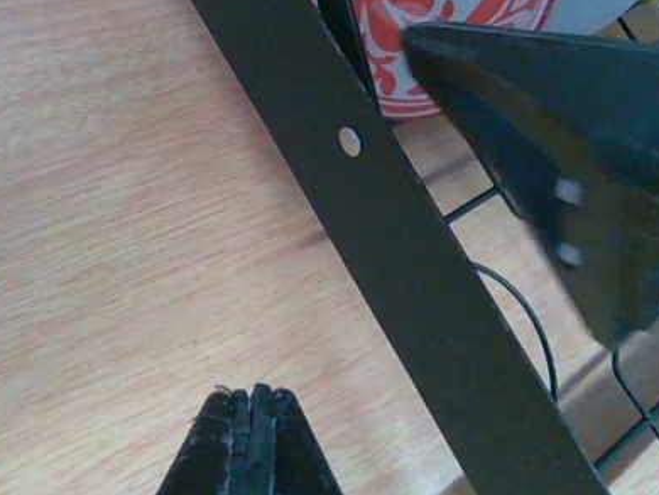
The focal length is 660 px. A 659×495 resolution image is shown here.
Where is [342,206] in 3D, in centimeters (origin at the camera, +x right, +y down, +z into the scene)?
(0.3, -1.1, 17.8)

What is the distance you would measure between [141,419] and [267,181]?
88 mm

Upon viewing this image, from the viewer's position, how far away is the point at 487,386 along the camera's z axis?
0.538 ft

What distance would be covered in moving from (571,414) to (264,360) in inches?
4.66

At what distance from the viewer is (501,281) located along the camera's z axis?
25.7cm

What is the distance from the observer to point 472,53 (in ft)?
0.472

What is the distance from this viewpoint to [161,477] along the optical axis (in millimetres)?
189

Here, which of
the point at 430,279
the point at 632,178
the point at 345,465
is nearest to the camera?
the point at 632,178

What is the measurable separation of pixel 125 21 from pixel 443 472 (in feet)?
0.612

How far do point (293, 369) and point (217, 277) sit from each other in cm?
3.8

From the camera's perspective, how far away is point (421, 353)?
0.175m

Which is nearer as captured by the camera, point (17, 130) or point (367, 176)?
point (367, 176)

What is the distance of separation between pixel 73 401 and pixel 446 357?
0.339 feet

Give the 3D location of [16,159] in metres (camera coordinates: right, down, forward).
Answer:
(-0.097, -0.027, 0.193)

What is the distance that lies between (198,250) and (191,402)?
0.047 metres

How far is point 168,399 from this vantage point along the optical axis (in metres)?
0.195

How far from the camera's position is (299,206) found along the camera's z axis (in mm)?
231

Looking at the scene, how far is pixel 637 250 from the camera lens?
5.37 inches

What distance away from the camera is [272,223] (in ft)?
0.736

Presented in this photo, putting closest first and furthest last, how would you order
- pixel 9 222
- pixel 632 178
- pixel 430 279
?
pixel 632 178 → pixel 430 279 → pixel 9 222

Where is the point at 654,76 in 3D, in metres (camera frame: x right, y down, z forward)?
(0.059, -0.031, 0.126)

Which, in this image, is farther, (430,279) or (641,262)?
(430,279)

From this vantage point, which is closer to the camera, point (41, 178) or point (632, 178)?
point (632, 178)
